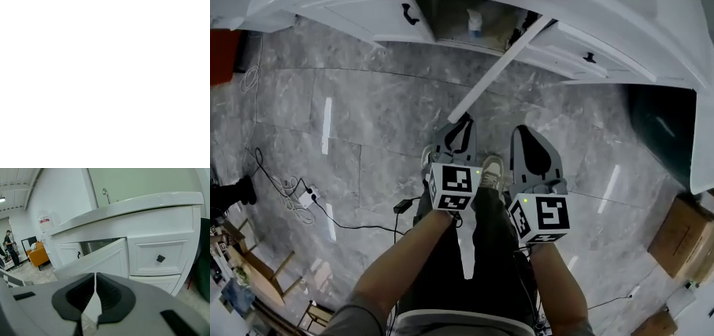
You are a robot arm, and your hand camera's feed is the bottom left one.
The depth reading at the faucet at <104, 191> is 443 millimeters.
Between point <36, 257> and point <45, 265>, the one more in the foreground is point <36, 257>.
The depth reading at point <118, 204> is 216 millimeters.
